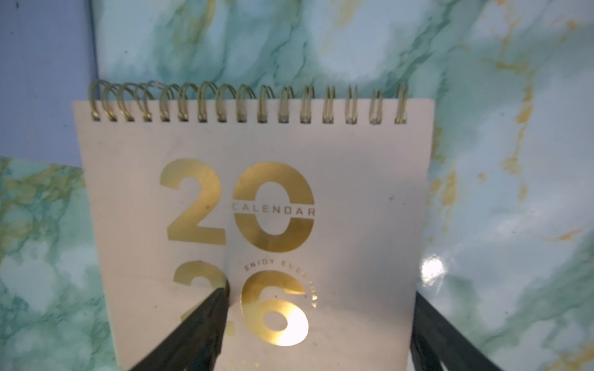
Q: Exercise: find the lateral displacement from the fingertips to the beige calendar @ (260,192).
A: left: 1.8 centimeters
